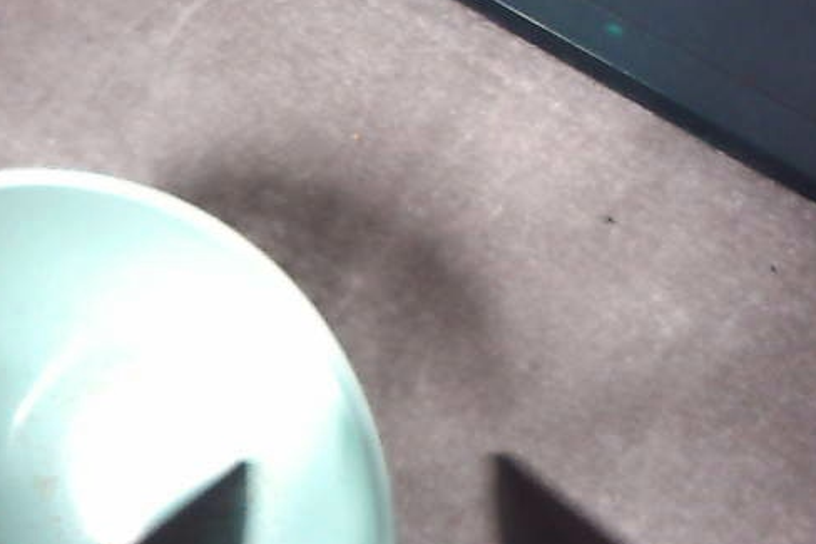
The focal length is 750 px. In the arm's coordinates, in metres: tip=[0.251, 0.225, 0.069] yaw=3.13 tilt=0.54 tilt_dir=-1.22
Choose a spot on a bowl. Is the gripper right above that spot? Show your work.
Bowl: at (59, 347)
Spot straight below the gripper: (378, 477)
Offset right in the picture ≈ -0.079 m
Offset up in the picture ≈ 0.023 m
Picture right, in the arm's axes = (cos(yaw), sin(yaw)) = (cos(3.13), sin(3.13)) = (-1.000, 0.012)
Picture up, in the arm's axes = (-sin(yaw), cos(yaw)) = (-0.012, -1.000)
Move = offset right · picture right + offset up · picture up = -0.079 · (-1.000, 0.012) + 0.023 · (-0.012, -1.000) = (0.079, -0.024) m
Target = tip + move = (0.251, 0.225) + (0.079, -0.024) = (0.330, 0.201) m
Distance to move = √(0.079² + (-0.024)²) = 0.083 m
Lined up (within 0.02 m)? 0.083 ≥ 0.02, so no
